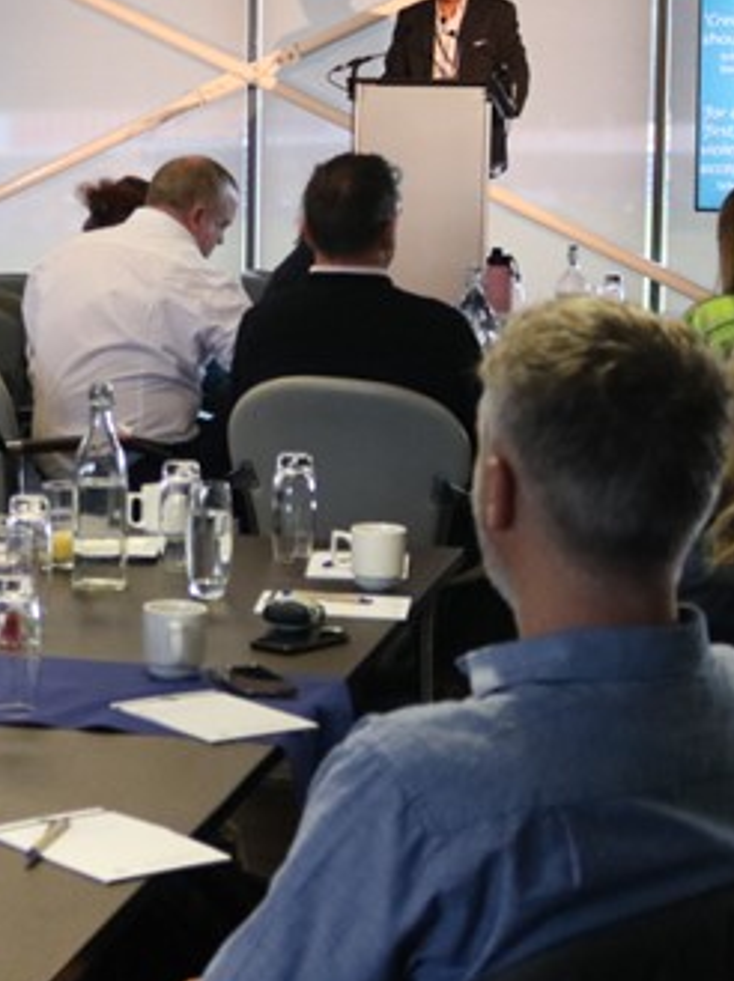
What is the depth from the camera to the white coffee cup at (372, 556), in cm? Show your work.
Edge pixels: (376, 521), (376, 591)
Real span parallel to the image plane ≈ 12.2 cm
Span in the image = 591 - 521 = 70 px
Focal length ≈ 2310 px
Depth = focal length · real span / span in the image = 2310 · 12.2 / 70 = 402.6 cm
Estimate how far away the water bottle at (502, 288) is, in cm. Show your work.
Edge pixels: (503, 249), (496, 318)
Real span parallel to the image plane ≈ 22.1 cm
Span in the image = √((503 - 496)² + (318 - 249)²) = 69 px
Depth = focal length · real span / span in the image = 2310 · 22.1 / 69 = 739.9 cm
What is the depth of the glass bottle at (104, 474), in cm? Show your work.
Edge pixels: (103, 384), (99, 591)
Real span parallel to the image plane ≈ 37.6 cm
Span in the image = √((103 - 99)² + (591 - 384)²) = 207 px
Depth = focal length · real span / span in the image = 2310 · 37.6 / 207 = 419.6 cm
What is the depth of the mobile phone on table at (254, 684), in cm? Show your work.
Edge pixels: (215, 681), (291, 681)
Real span parallel to the image plane ≈ 10.8 cm
Span in the image = 291 - 215 = 76 px
Depth = focal length · real span / span in the image = 2310 · 10.8 / 76 = 328.3 cm
